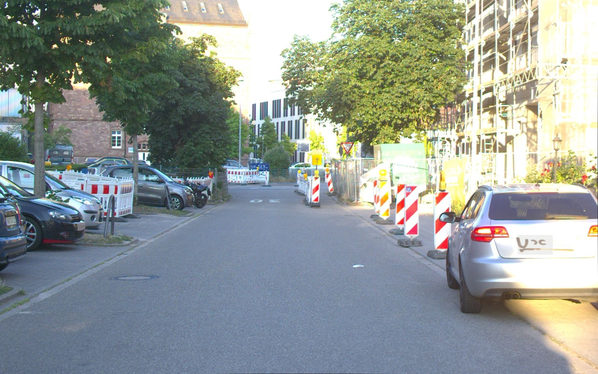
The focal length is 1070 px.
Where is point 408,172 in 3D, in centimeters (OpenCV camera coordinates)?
(474, -46, 4539)

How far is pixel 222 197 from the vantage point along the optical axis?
49.2 metres

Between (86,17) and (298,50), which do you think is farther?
(298,50)

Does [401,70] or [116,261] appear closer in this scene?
[116,261]

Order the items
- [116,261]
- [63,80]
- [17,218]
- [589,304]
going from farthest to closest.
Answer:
[63,80]
[116,261]
[17,218]
[589,304]

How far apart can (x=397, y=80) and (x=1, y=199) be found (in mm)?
35355

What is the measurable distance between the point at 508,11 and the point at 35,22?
32.7 m

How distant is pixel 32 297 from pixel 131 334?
9.68 feet

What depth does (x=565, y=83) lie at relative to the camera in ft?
110

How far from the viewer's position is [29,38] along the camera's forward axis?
19717 mm

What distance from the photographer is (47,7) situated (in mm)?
20520

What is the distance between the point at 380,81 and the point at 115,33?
29861 millimetres

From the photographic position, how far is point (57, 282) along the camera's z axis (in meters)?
14.8

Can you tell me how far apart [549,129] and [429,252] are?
16.3m

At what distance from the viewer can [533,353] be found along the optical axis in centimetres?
961

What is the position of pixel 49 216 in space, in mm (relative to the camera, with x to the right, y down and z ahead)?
(-4396, 582, 18960)

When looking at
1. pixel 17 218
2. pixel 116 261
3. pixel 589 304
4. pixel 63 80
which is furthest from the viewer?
pixel 63 80

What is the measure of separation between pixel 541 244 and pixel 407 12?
39.7 metres

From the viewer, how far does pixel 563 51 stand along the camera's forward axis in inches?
1340

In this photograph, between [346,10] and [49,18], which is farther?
[346,10]

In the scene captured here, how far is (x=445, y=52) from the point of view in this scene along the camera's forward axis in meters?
47.8

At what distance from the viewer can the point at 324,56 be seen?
50557 mm

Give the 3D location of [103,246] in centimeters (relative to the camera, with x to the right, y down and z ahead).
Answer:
(-376, 124, 2080)
